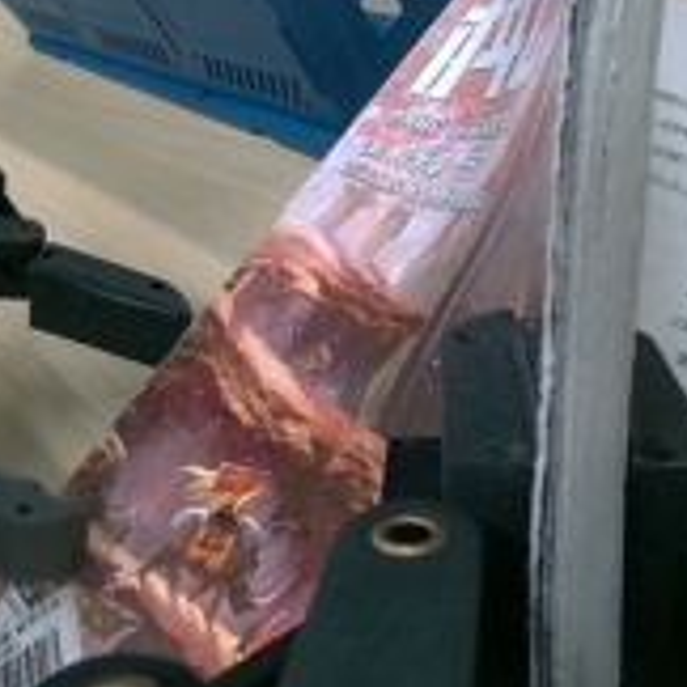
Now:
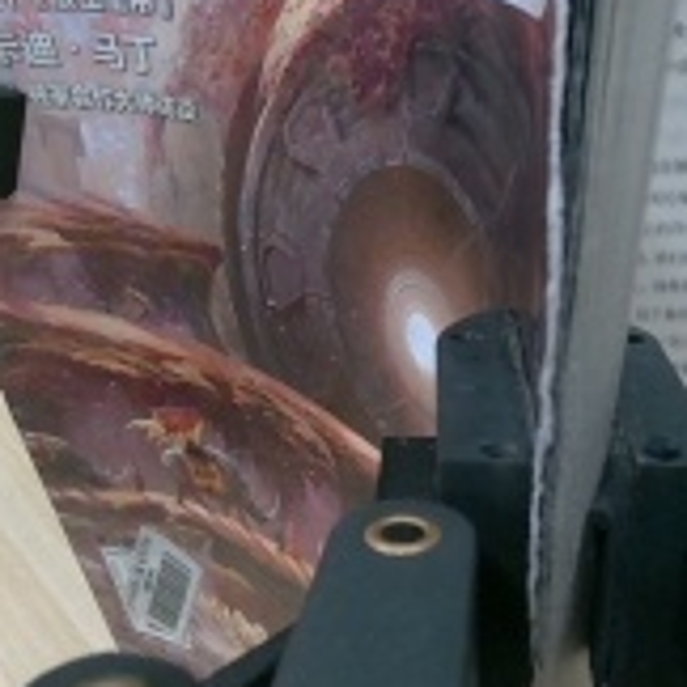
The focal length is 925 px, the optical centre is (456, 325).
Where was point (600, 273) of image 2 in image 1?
moved
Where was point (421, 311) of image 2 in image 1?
out of view
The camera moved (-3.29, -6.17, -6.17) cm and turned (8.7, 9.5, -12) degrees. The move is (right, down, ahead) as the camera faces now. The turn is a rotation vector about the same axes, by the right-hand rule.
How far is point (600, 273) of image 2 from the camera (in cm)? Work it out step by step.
Match in image 1: it moved, so can't triangulate
Depth ≈ 6.9 cm
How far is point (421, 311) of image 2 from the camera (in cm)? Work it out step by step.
Match in image 1: out of view, so can't triangulate
Depth ≈ 13.5 cm
